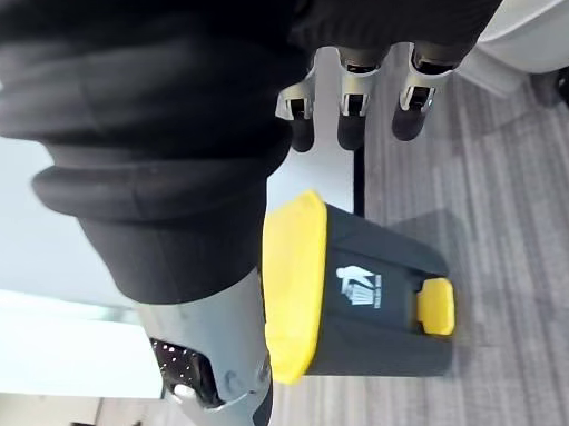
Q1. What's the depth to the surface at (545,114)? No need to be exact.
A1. ~642 mm

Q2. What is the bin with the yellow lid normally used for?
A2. It is used for holding rubbish until it is thrown out.

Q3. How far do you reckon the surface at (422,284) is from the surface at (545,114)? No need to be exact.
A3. ~423 mm

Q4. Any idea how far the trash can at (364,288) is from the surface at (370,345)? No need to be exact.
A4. ~103 mm

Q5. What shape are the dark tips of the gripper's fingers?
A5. Rounded at the ends

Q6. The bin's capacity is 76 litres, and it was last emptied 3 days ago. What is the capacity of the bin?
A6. 76 litres

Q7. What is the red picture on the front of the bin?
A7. The picture is white, not red; it shows a figure dropping litter in a bin.

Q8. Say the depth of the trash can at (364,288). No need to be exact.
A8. ~638 mm

